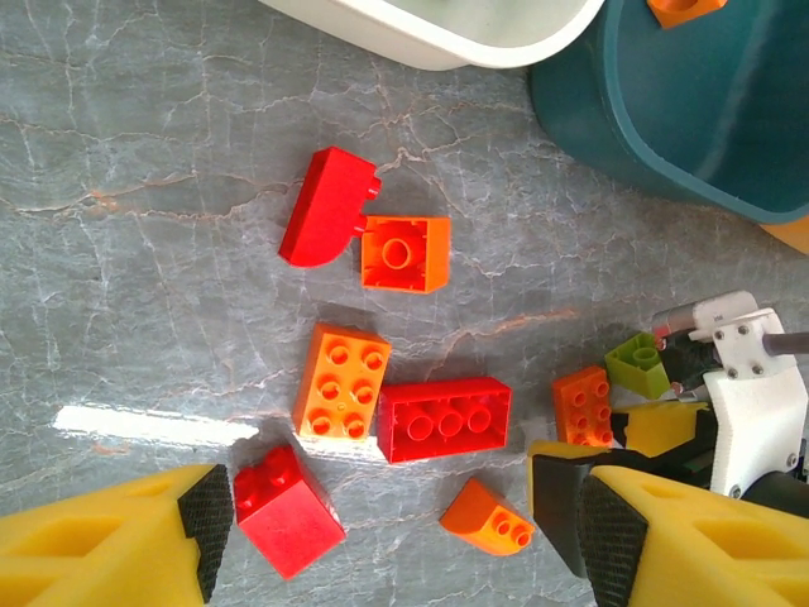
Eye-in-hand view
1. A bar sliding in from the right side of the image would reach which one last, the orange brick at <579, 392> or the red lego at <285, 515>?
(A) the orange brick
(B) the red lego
B
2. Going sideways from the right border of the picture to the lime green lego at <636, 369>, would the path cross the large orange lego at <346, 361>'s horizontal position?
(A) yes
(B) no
B
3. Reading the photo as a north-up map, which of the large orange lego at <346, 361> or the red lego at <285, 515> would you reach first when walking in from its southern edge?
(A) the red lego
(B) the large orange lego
A
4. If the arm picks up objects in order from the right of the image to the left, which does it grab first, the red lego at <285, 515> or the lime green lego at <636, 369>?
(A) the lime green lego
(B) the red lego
A
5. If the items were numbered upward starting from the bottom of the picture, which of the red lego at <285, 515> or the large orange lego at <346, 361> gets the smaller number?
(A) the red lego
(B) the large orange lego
A
